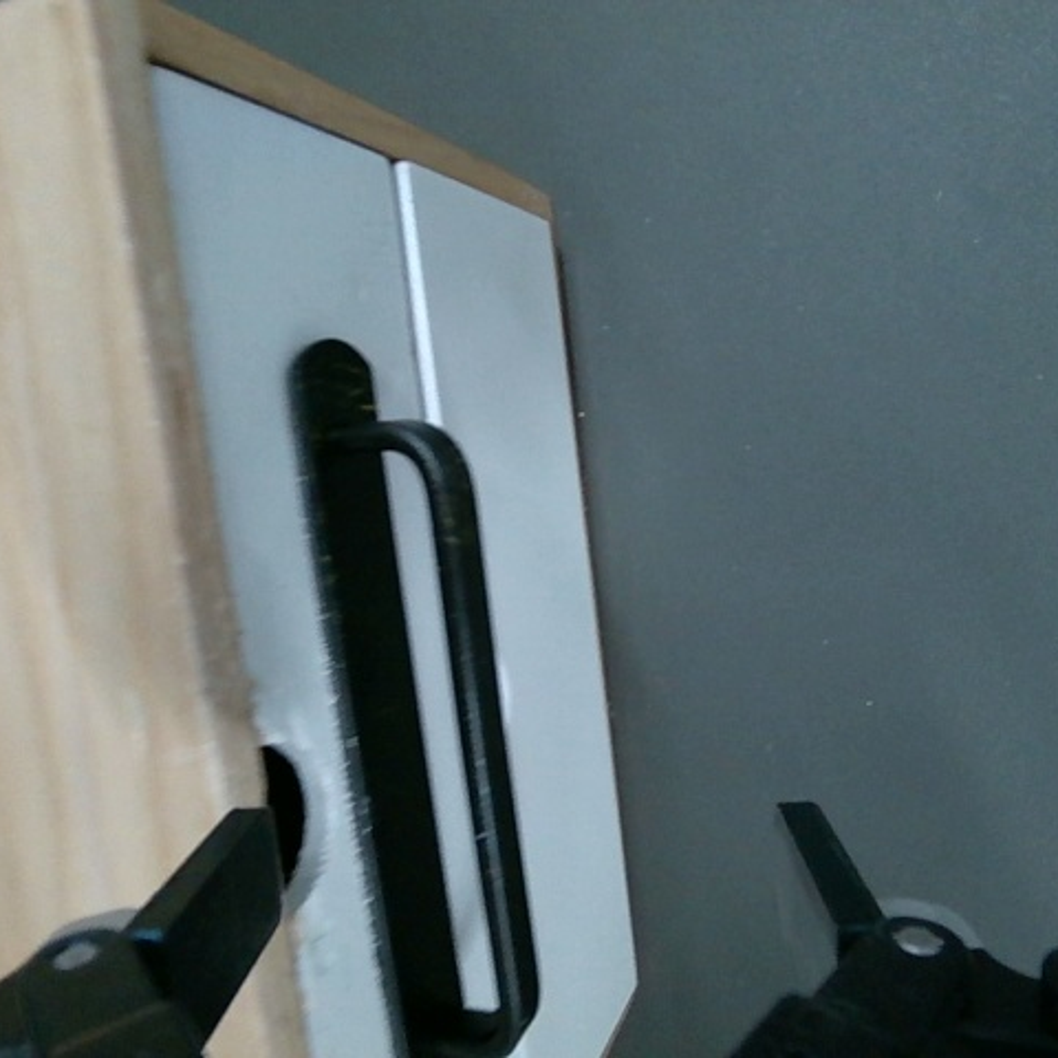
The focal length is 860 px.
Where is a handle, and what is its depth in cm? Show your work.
Pixel: (333, 386)
Edges: (351, 707), (498, 686)
Apparent span = √((498 - 351)² + (707 - 686)²) = 148 px
Physical span ≈ 3.8 cm
Depth = focal length × physical span / apparent span = 860 × 3.8 / 148 = 22.1 cm
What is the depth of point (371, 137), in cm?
23.1
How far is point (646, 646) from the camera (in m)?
0.362
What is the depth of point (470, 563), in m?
0.204
